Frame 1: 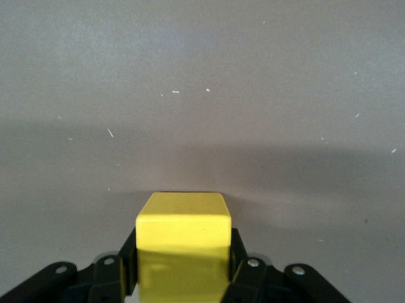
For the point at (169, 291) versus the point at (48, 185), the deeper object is the point at (48, 185).
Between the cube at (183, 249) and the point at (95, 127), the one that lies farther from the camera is the point at (95, 127).
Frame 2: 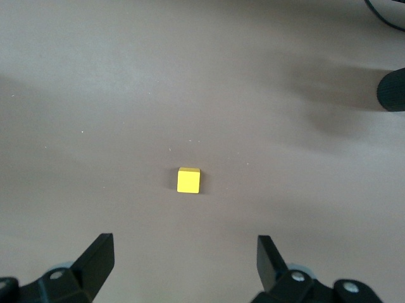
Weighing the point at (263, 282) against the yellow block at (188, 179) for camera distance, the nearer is the point at (263, 282).
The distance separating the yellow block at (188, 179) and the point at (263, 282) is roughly 17.1 inches.
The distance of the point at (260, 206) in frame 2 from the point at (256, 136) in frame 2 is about 6.9 inches.
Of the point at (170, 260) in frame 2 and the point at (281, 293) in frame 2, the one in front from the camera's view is the point at (281, 293) in frame 2.
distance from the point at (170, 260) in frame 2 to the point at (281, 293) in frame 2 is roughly 23.6 inches
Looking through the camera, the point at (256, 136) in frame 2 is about 23.3 inches away.
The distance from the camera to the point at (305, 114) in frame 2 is 23.0 inches.
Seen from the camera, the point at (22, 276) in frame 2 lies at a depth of 25.6 inches.
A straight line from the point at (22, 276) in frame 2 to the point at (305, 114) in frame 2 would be 33.4 inches long.
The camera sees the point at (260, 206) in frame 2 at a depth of 24.1 inches.
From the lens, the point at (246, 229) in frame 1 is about 7.1 inches away.
